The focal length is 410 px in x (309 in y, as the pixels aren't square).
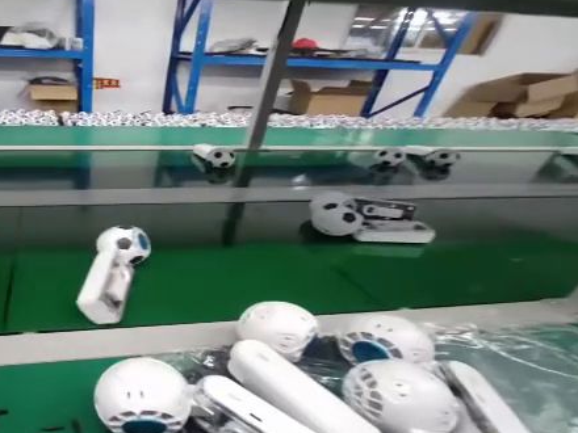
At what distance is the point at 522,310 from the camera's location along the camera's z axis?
581 mm

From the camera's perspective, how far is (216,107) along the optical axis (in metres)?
3.318

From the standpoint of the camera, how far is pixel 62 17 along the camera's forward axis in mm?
2428

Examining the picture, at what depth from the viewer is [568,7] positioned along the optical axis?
129.3cm

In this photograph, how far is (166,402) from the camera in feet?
0.803

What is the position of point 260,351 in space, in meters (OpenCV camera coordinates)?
(-0.020, 0.135, 0.325)

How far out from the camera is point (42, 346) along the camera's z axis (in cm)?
30.5

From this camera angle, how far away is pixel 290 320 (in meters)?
0.358

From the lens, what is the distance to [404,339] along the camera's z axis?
15.12 inches

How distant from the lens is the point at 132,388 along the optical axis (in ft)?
0.789
